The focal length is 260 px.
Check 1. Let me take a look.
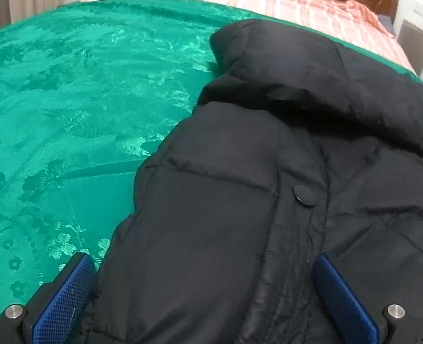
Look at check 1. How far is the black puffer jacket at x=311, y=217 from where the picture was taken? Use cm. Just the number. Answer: 12.7
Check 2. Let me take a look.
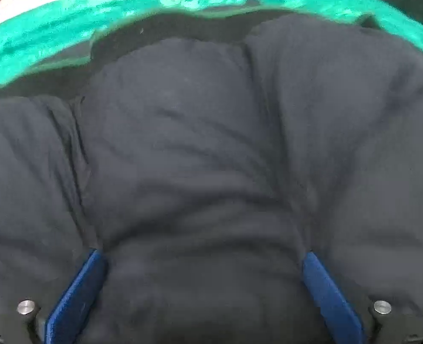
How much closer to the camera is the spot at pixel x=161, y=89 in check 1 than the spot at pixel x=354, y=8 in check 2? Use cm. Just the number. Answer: 13.4
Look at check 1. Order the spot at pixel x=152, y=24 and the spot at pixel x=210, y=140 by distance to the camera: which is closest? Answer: spot at pixel x=210, y=140
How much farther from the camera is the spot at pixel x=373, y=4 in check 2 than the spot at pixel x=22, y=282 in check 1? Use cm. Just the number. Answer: 33.2
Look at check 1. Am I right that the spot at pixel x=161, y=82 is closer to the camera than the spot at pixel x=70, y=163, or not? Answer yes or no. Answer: No
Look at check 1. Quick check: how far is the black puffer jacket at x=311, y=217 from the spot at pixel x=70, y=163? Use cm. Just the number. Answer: 15.7
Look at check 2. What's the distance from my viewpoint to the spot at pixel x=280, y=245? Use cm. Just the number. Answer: 11.0
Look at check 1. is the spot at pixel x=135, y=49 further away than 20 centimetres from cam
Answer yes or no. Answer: Yes
